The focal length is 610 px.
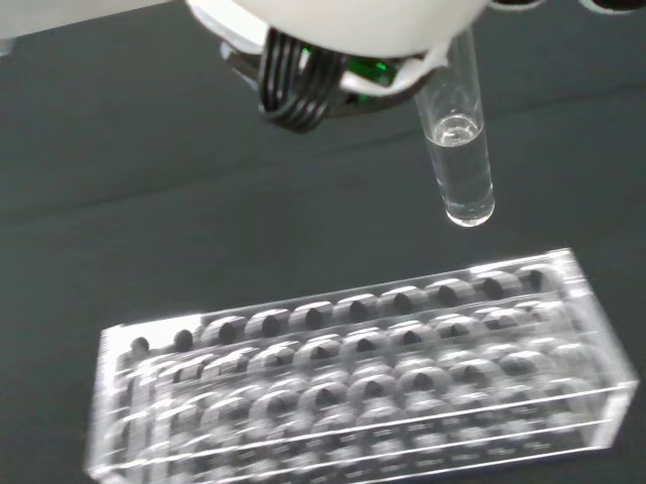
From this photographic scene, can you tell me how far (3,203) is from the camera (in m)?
0.533

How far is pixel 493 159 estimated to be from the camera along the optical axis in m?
0.483

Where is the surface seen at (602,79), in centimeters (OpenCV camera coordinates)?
(23.3, -13.9, 52.6)

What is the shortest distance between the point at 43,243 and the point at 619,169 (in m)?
0.444

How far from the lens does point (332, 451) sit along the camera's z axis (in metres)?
0.341

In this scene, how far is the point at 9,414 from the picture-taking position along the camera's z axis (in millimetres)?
397

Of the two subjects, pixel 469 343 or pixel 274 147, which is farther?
pixel 274 147

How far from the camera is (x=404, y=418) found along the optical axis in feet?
1.150

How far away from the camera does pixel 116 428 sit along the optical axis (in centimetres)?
31.8

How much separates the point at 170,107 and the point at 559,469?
0.452m

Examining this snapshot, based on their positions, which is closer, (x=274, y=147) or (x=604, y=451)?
(x=604, y=451)

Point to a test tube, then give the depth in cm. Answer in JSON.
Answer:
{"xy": [459, 151], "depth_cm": 36.9}

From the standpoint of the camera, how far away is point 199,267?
454mm

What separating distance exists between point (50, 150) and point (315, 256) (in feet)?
0.955

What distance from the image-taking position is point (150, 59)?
650 mm

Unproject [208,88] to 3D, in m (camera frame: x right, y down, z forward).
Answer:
(-0.114, -0.151, 0.602)

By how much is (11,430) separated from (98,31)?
48.0cm

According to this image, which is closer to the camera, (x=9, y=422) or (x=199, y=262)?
(x=9, y=422)
